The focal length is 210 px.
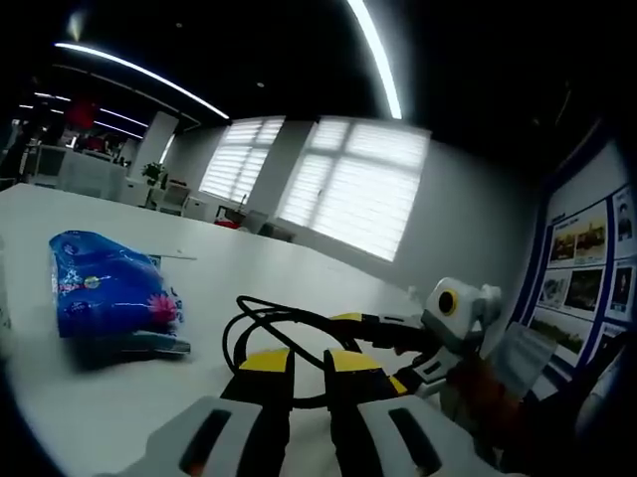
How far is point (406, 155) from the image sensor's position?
7.172ft

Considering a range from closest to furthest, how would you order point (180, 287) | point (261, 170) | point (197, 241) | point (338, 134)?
point (180, 287), point (197, 241), point (338, 134), point (261, 170)

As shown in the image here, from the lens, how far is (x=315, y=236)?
8.730 feet

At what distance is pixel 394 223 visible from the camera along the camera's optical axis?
2.202 m

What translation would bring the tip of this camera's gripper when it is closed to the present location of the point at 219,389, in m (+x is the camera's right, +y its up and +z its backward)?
(-0.083, -0.074, -0.024)

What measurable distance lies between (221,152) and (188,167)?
132.2 centimetres

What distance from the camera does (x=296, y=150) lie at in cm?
297.8

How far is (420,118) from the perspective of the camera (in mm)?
2070

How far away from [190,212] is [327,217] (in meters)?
2.154

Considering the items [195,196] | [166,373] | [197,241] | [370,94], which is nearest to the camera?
[166,373]

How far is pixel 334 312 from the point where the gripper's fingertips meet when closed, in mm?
376

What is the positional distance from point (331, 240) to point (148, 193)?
2.784 meters

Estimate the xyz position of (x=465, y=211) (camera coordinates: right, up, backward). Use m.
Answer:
(1.628, 0.445, -1.809)

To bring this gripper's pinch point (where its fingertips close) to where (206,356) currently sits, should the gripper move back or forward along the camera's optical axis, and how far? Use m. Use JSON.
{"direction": "forward", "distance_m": 0.059}

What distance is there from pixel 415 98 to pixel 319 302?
261.1cm

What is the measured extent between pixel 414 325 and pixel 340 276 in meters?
0.802

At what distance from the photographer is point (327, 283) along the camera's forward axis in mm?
768

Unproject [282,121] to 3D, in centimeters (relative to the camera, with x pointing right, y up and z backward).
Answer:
(-57.3, 235.8, -324.3)

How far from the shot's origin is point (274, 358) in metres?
0.091

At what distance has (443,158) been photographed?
6.424ft

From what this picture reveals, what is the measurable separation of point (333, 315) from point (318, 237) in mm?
2201

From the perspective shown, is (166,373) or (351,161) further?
(351,161)

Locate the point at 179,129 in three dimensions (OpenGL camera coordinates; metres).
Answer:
(-3.994, 3.657, -4.524)

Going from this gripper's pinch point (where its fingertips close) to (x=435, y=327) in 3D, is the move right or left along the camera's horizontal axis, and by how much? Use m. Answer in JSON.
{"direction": "right", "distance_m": 0.142}

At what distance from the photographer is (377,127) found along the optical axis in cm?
239.8

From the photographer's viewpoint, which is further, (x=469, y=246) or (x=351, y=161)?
(x=351, y=161)

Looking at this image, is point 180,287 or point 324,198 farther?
point 324,198
